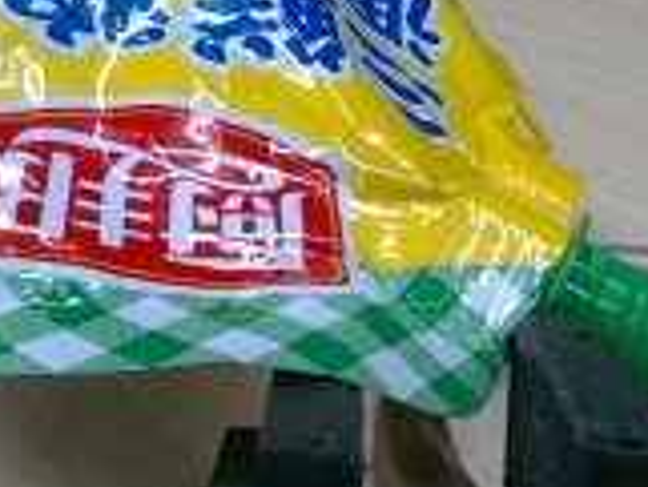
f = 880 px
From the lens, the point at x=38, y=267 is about 0.082 meters away.
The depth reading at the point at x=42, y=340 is 0.081 meters.
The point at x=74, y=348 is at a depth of 0.081 meters.
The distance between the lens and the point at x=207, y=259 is 0.085 meters.
